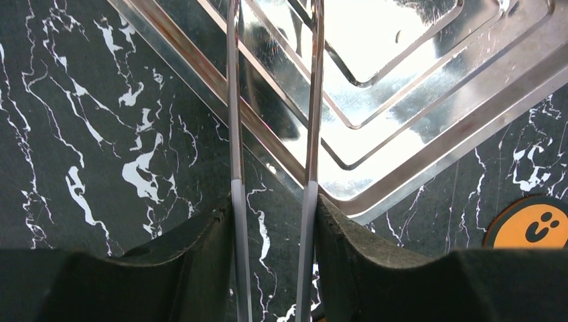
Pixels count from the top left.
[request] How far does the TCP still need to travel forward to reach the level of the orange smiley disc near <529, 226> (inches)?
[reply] 1.4 in
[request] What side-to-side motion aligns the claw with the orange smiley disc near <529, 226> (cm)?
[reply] 22.0 cm right
